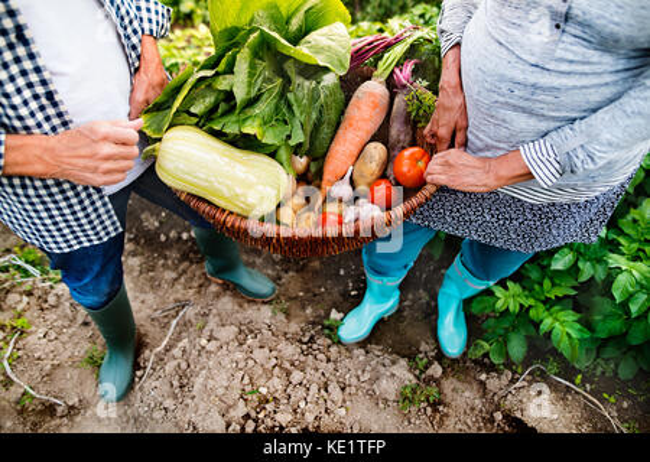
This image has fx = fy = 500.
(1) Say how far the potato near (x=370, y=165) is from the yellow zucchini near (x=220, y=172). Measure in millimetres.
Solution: 273 millimetres.
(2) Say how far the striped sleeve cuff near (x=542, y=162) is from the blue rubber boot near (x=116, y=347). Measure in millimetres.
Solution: 999 millimetres.
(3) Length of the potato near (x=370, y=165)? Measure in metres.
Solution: 0.089 metres.
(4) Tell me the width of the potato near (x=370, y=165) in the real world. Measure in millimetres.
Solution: 52 millimetres.
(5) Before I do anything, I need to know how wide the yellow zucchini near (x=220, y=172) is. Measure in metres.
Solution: 0.097 metres.
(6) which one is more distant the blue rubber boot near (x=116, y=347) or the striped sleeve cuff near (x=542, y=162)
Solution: The blue rubber boot.
